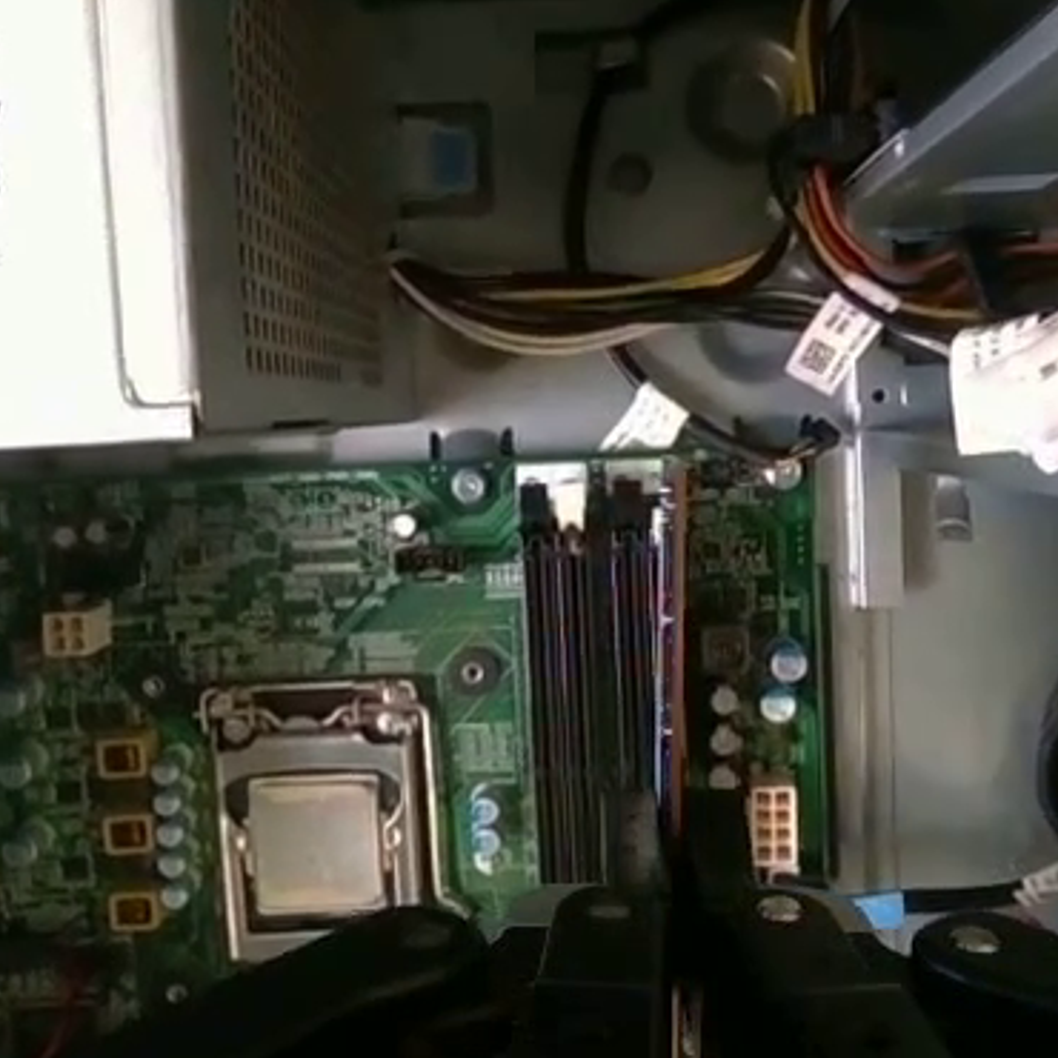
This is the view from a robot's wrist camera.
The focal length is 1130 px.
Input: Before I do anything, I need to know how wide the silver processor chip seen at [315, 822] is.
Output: Approximately 3.1 centimetres.
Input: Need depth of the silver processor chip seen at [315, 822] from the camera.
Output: 26.1 centimetres, roughly.
